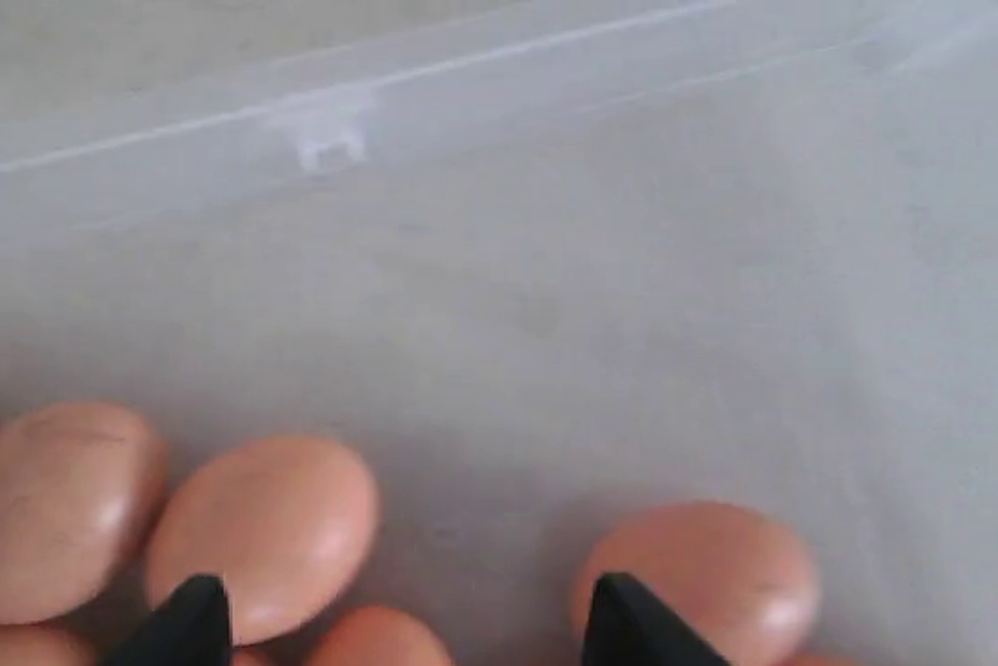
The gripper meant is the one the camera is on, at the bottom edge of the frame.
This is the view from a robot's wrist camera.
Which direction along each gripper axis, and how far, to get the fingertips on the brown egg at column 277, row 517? left 29 millimetres, then down 21 millimetres, then forward 74 millimetres
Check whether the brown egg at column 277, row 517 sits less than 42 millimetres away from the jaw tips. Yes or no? no
